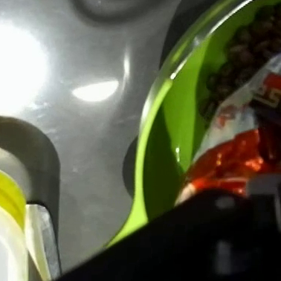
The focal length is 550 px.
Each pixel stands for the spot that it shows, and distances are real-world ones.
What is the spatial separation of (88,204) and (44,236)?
0.106 ft

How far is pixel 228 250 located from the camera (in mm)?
116

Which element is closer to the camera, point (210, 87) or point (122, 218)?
point (210, 87)

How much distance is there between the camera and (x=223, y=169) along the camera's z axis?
16.2 centimetres

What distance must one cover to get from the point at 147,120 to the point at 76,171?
0.121 meters

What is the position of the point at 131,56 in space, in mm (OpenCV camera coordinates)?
(-4, -47, 307)

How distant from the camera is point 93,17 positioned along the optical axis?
0.298m

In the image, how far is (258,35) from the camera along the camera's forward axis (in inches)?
11.24

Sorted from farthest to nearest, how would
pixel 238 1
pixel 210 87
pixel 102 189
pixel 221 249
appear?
1. pixel 102 189
2. pixel 210 87
3. pixel 238 1
4. pixel 221 249

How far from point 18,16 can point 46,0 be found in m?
0.017

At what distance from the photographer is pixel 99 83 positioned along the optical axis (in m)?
0.312

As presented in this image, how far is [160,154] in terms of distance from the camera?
0.259 m

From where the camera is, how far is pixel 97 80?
0.312 meters

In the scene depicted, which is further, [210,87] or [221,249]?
[210,87]

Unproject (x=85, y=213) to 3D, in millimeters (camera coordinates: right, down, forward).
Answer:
(-33, 45, 346)

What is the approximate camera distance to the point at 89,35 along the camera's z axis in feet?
0.989

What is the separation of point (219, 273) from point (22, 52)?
21.3cm

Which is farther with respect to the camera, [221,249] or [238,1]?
[238,1]

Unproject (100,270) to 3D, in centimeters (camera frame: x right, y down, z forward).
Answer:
(-0.7, 2.3, 10.0)

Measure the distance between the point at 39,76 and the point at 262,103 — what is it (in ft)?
0.572

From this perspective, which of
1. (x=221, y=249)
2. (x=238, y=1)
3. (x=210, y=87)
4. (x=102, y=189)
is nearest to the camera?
(x=221, y=249)

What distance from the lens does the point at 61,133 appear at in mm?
324

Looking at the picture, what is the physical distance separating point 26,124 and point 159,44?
0.289ft
